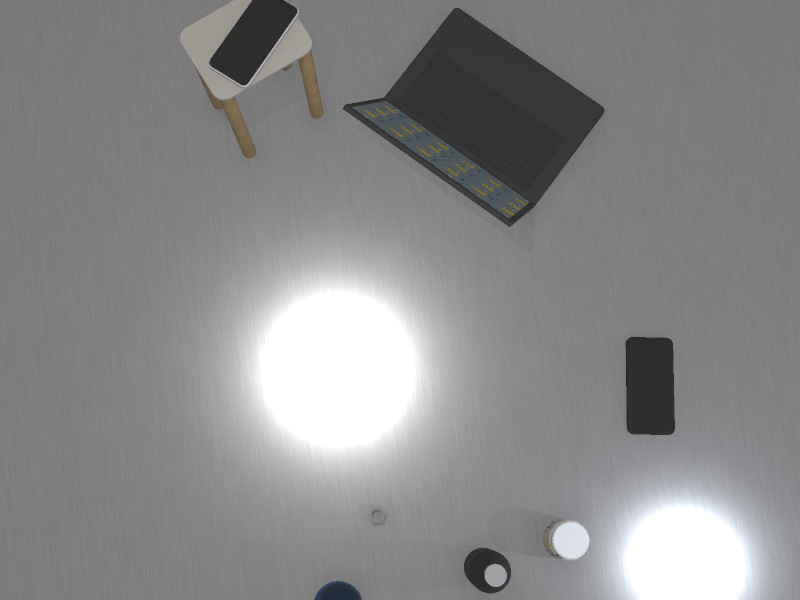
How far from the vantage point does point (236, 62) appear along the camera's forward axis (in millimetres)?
1583

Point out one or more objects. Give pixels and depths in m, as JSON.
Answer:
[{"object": "jar", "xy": [566, 539], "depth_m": 1.636}]

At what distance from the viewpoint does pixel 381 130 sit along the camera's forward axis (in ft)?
5.483

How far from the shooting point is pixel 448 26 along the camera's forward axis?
1880 millimetres

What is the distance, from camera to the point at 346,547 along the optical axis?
1.728m

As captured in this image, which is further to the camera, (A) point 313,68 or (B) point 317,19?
(B) point 317,19

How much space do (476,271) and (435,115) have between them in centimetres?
27.3

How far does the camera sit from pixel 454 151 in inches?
71.42

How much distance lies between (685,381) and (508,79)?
58.0 centimetres

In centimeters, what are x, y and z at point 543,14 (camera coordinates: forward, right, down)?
(189.8, 24.7, -49.1)

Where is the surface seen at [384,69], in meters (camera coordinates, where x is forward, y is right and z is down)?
(1.878, -0.026, -0.392)

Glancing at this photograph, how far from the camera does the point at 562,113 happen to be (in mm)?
1851

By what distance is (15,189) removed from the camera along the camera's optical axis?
72.35 inches

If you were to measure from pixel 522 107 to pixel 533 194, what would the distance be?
0.152 m

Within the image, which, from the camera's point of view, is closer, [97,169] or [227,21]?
[227,21]

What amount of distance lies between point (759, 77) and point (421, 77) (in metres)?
0.575

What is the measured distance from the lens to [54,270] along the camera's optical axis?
181.2 centimetres
